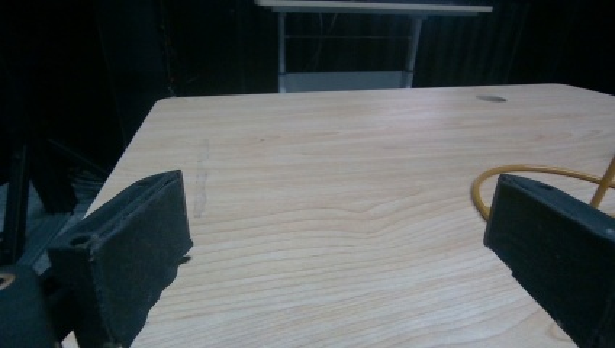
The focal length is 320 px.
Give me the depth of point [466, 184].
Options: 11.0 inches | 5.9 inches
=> 11.0 inches
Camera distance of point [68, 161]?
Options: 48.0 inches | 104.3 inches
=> 48.0 inches
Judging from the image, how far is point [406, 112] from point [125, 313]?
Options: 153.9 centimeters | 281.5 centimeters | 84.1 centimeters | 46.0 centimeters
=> 46.0 centimeters
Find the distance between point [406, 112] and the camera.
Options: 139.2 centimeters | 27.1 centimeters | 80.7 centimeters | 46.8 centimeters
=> 46.8 centimeters
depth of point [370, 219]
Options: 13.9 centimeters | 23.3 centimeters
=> 23.3 centimeters
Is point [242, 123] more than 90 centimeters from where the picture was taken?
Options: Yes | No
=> No
